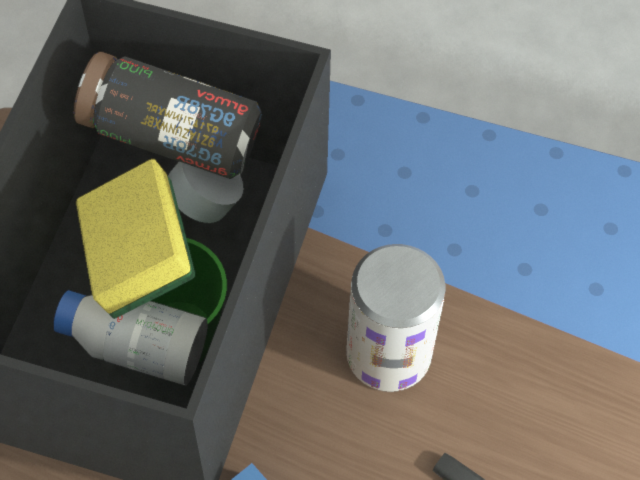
[request] Distance, the sponge at pixel column 134, row 239 to the cylinder at pixel column 204, row 192? Give it in cm. Digits only.
[reply] 10.3
[request] Does the can at pixel column 394, row 316 or the surface at column 534, row 214 sit farther from the camera?
[reply] surface at column 534, row 214
[request] How far is it from the surface at column 70, row 257 over to the bottle at pixel column 136, row 336? Give it in cm. Digits only.
[reply] 19.5
